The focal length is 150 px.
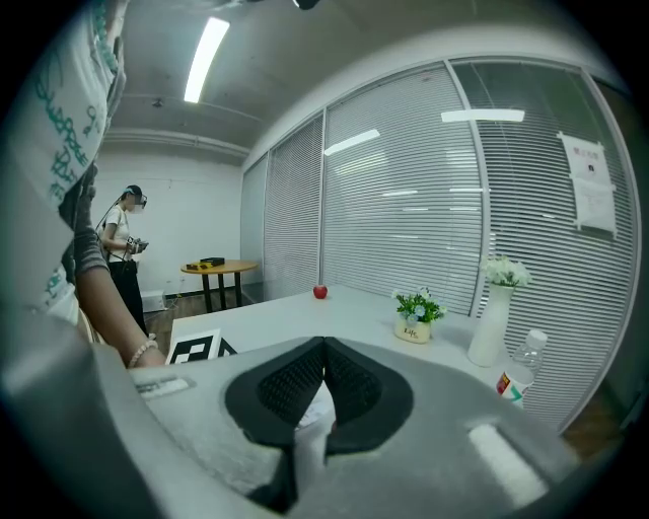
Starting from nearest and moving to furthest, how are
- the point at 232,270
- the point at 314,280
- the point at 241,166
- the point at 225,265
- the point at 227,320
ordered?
1. the point at 227,320
2. the point at 314,280
3. the point at 232,270
4. the point at 225,265
5. the point at 241,166

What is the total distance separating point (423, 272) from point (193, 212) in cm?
347.1

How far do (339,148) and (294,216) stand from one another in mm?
773

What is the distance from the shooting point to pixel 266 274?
2.042 metres

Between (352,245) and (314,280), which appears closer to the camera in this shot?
(352,245)

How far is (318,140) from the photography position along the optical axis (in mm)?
1244

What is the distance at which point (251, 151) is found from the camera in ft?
7.639

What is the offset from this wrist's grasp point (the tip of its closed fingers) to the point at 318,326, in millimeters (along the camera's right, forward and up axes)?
(-19, 448, -203)

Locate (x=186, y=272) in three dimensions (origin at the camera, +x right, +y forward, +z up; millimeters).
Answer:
(-1523, 1321, -135)

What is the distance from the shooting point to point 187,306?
6.597 feet

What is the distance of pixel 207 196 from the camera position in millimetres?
2357

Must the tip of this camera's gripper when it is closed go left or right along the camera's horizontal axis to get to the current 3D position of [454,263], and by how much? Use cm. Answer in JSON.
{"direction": "right", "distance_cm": 68.2}

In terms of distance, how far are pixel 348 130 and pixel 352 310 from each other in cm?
135.1

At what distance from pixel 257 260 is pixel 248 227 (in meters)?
0.637

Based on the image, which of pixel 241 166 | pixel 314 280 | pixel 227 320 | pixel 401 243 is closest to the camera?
pixel 227 320

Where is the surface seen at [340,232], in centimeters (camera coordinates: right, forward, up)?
(11.2, 116.1, 21.0)

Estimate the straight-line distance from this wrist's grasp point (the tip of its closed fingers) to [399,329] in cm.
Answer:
50.1

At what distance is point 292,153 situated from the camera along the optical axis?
152.6 centimetres

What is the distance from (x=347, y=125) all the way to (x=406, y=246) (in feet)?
3.629

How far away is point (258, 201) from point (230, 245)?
1.185 meters

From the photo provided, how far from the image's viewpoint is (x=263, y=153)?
6.404 feet

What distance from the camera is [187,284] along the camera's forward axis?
2384mm

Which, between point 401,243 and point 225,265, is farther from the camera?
point 225,265

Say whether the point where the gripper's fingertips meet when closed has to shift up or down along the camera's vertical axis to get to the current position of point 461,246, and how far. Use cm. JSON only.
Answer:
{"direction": "up", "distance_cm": 12.0}

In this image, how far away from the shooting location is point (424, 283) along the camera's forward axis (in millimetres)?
775

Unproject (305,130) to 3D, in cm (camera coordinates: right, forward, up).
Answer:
(-21.7, 136.5, 141.6)

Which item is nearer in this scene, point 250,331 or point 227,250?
point 250,331
